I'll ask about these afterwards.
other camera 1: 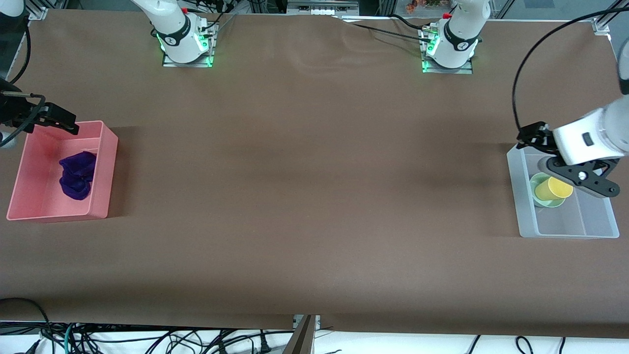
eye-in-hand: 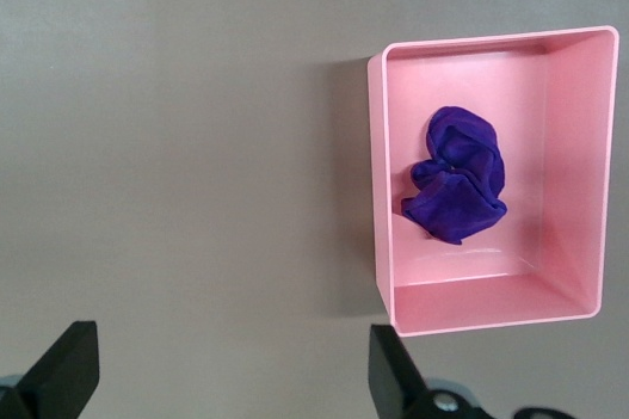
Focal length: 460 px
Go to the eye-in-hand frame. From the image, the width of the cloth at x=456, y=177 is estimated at 100 mm.
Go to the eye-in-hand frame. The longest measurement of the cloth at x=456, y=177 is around 151 mm.
